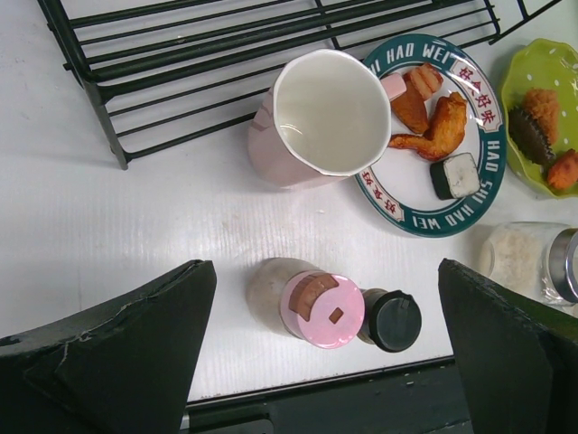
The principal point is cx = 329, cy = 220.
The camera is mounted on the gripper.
In mm, how far is the pink-capped jar from the fingertips along x, y and z, given camera axes x forward, y left, z up? Positive values mean it lies in that axis's positive direction from the fingertips.
[92, 12, -31]
Please report the offset of the pink mug from the fingertips as a signed x, y, z triple in mm along the camera axes x forward, y left, z up.
[173, 6, 92]
